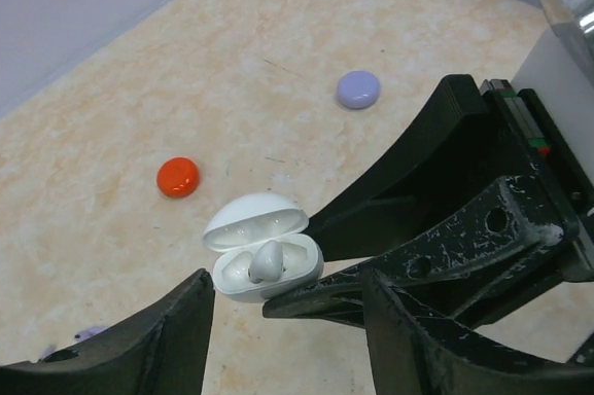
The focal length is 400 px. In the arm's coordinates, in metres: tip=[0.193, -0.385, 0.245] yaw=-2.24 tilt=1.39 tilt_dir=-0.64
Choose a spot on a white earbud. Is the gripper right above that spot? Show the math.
White earbud: at (266, 267)
Going straight down, the gripper lands at: (300, 303)
Error right in the picture ~ -0.012 m
Error up in the picture ~ 0.010 m
Picture right, in the arm's axes = (cos(yaw), sin(yaw)) = (cos(-2.24), sin(-2.24)) = (-0.620, -0.784)
Picture up, in the arm's axes = (-sin(yaw), cos(yaw)) = (0.784, -0.620)
Move = error right * picture right + error up * picture up = -0.012 * (-0.620, -0.784) + 0.010 * (0.784, -0.620) = (0.015, 0.003) m
Target = tip + move = (0.193, -0.385) + (0.015, 0.003) = (0.208, -0.382) m
Length of the move = sqrt(0.015**2 + 0.003**2) = 0.015 m
Lined up (within 0.02 m)? 0.015 < 0.02, so yes
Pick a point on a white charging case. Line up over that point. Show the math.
White charging case: at (254, 219)
Going straight down, the gripper lands at: (300, 303)
Error right in the picture ~ -0.015 m
Error up in the picture ~ 0.029 m
Picture right, in the arm's axes = (cos(yaw), sin(yaw)) = (cos(-2.24), sin(-2.24)) = (-0.620, -0.784)
Picture up, in the arm's axes = (-sin(yaw), cos(yaw)) = (0.784, -0.620)
Move = error right * picture right + error up * picture up = -0.015 * (-0.620, -0.784) + 0.029 * (0.784, -0.620) = (0.032, -0.006) m
Target = tip + move = (0.193, -0.385) + (0.032, -0.006) = (0.225, -0.391) m
Length of the move = sqrt(0.032**2 + (-0.006)**2) = 0.033 m
Lined up to begin with (within 0.02 m)? 0.033 >= 0.02, so no
